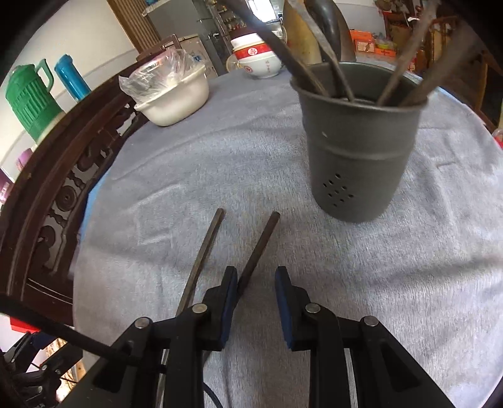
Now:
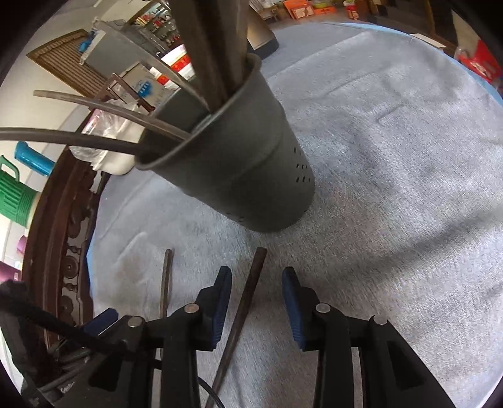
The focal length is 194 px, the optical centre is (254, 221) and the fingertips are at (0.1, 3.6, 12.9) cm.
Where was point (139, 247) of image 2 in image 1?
[171, 199]
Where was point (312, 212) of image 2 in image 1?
[386, 217]
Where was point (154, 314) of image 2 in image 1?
[174, 277]
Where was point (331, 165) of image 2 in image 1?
[403, 186]
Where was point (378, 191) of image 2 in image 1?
[435, 217]
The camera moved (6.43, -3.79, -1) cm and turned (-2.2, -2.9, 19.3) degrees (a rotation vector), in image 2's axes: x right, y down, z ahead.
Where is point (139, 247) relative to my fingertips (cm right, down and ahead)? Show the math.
Same point in image 1: (171, 199)
Lens distortion: too large to triangulate
Estimated depth ≈ 23.2 cm
Right of the camera ≈ -15.8 cm
Down from the camera ≈ 3.6 cm
Offset = (right, down, depth) - fingertips = (-15.8, 3.6, 23.2) - (0.1, 3.6, 12.9) = (-15.9, 0.0, 10.3) cm
Would the fingertips close on that exact spot? no
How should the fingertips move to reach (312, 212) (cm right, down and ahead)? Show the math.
Same point in image 1: (386, 217)
Lens distortion: too large to triangulate
Estimated depth ≈ 13.4 cm
Right of the camera = (x - centre x) * depth / focal length = (312 - 254) * 13.4 / 194 = 4.0 cm
Down from the camera = (y - centre y) * depth / focal length = (212 - 221) * 13.4 / 194 = -0.6 cm
Offset = (right, down, depth) - fingertips = (4.0, -0.6, 13.4) - (0.1, 3.6, 12.9) = (3.9, -4.2, 0.5) cm
Would the fingertips close on that exact spot? no
